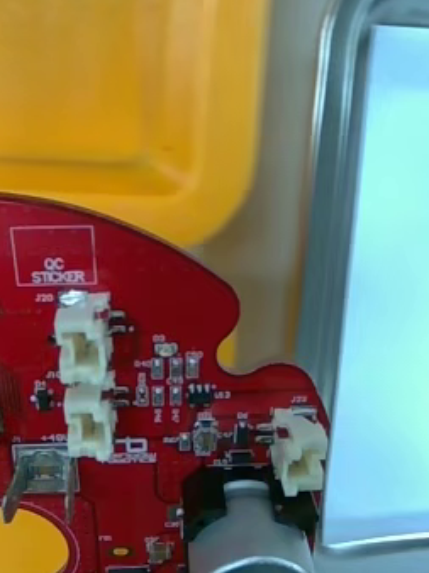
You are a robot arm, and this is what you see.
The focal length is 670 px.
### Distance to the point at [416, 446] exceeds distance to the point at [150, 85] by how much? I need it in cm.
6.1

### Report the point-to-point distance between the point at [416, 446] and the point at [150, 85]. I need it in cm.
18.7

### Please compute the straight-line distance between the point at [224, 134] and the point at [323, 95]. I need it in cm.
6.1

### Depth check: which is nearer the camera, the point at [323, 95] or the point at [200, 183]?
point at [200, 183]

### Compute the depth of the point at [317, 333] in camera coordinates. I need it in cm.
26.6

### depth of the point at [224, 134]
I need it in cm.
17.6

